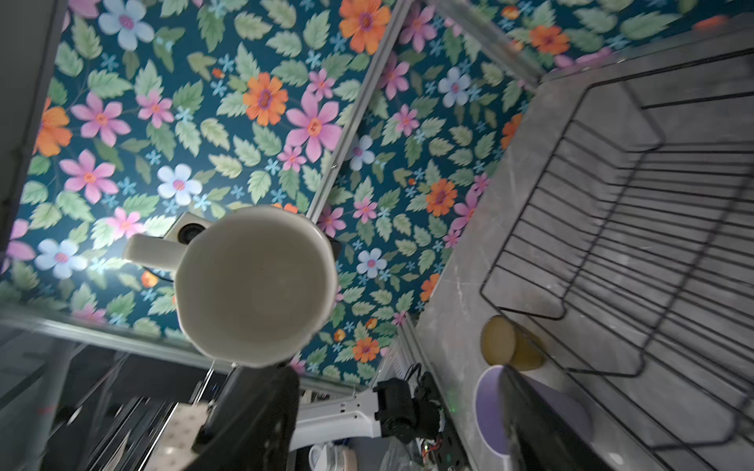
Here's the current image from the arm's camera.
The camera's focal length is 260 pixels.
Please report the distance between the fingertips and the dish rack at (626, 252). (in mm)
427mm
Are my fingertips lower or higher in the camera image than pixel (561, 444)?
Higher
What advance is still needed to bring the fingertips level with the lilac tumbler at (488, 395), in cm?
16.1cm
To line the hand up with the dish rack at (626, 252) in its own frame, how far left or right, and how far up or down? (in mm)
Right by 327mm, down by 103mm
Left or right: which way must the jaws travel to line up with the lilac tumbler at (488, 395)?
Right
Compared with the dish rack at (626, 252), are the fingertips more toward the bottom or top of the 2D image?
Bottom
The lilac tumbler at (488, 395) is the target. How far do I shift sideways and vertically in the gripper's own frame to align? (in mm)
Right by 129mm, down by 253mm
